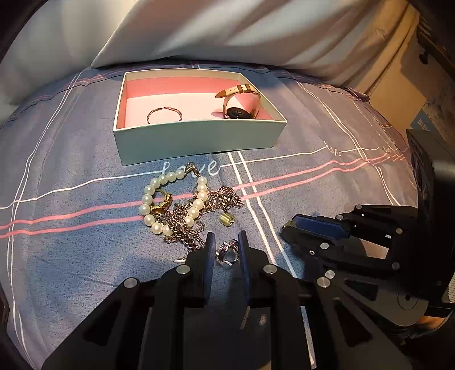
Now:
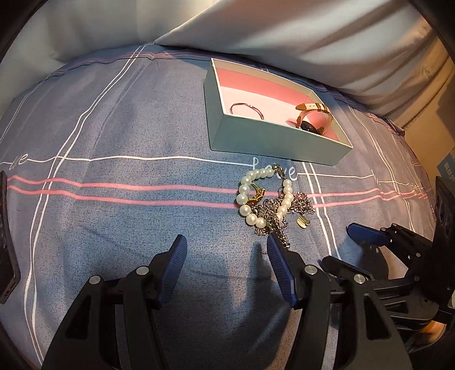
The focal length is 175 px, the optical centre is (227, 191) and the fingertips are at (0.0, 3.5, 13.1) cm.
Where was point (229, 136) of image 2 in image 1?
[130, 149]
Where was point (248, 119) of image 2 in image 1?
[144, 127]
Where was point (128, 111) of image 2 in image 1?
[61, 146]
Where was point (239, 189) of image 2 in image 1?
[142, 199]
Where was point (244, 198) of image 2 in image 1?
[145, 208]
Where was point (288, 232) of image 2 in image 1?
[205, 234]
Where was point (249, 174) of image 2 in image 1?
[152, 181]
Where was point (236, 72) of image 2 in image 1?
[154, 78]
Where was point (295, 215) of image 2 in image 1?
[216, 213]
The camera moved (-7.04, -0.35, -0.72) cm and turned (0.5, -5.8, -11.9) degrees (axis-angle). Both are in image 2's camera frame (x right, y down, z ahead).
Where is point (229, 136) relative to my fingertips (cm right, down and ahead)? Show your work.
Match in image 1: (130, 149)
Lens distortion: too large to triangulate
Depth by eye ≈ 16.4 cm
Right of the camera = (x − centre x) × depth ÷ focal length = (229 − 227) × 16.4 ÷ 175 = 0.2 cm
Down from the camera = (y − centre y) × depth ÷ focal length = (136 − 191) × 16.4 ÷ 175 = -5.2 cm
From the fingertips = (right, down, depth) − fingertips = (0.2, -5.2, 16.4) − (0.0, 3.5, 13.1) = (0.2, -8.7, 3.3) cm
Between the fingers? no
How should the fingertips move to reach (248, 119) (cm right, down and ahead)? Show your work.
Match in image 1: (144, 127)
Lens distortion: too large to triangulate
Depth by eye ≈ 14.7 cm
Right of the camera ≈ 1.9 cm
Down from the camera ≈ -6.4 cm
From the fingertips = (right, down, depth) − fingertips = (1.9, -6.4, 14.7) − (0.0, 3.5, 13.1) = (1.9, -9.9, 1.6) cm
Between the fingers? no
